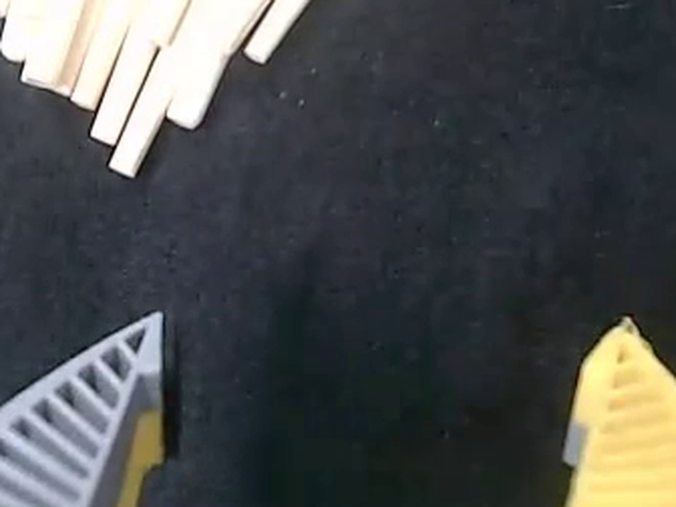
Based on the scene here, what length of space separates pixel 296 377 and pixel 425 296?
2.9 cm

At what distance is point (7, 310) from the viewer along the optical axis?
0.599 ft

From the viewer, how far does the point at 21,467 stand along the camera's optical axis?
0.103 metres

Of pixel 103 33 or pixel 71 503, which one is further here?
pixel 103 33

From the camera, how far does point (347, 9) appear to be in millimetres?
184

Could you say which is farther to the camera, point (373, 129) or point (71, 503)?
point (373, 129)

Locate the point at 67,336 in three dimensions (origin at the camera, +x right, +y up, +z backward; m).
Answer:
(-0.055, -0.017, -0.181)

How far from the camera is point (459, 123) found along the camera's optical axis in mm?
179

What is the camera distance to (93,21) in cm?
18.8

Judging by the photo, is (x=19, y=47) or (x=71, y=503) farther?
(x=19, y=47)

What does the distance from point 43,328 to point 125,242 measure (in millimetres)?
25

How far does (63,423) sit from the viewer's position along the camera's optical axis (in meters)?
0.111

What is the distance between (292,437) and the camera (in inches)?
6.93

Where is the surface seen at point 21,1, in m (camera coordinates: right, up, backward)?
(-0.069, 0.055, -0.189)

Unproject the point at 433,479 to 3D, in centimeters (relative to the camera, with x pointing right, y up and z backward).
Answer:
(1.7, -4.2, -17.3)

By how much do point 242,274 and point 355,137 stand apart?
0.115ft

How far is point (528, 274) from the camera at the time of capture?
0.175 meters

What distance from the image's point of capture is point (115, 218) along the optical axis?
0.183m

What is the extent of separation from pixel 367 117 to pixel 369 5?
0.023 metres

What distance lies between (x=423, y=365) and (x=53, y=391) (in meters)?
0.080

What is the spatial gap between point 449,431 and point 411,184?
0.047 meters
